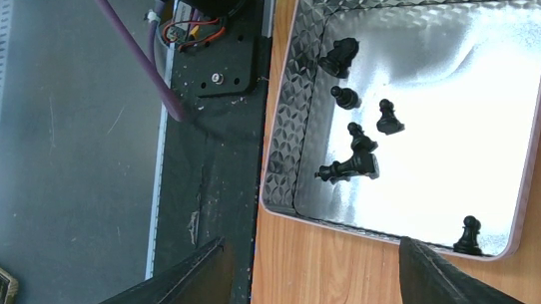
Are you pointing at the silver tray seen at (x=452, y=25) closely enough that the miss is under 5 centimeters?
A. No
B. Yes
A
Robot self-check: advance 40 centimeters in gripper direction; still short of the silver tray?
A. Yes
B. No
B
left or right of the gripper, the black pawn seen at (x=467, y=237)?
A. right
B. left
A
Work out how far the black pawn seen at (x=467, y=237) is from the camera's viewpoint.
A. 14.5 centimeters
B. 54.9 centimeters
C. 28.2 centimeters
D. 106.9 centimeters
C
